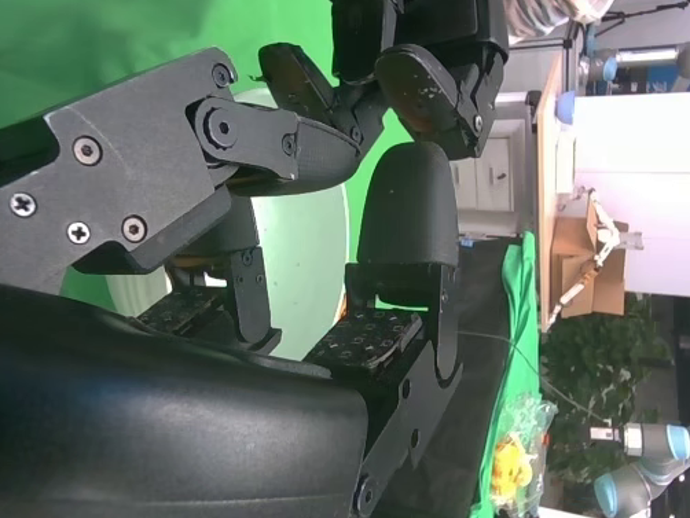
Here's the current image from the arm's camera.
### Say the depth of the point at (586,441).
Approx. 118.9 cm

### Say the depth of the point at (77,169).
Approx. 9.1 cm

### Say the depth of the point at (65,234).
Approx. 9.2 cm

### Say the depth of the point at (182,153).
Approx. 10.8 cm

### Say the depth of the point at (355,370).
Approx. 12.8 cm

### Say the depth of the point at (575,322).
Approx. 404.4 cm

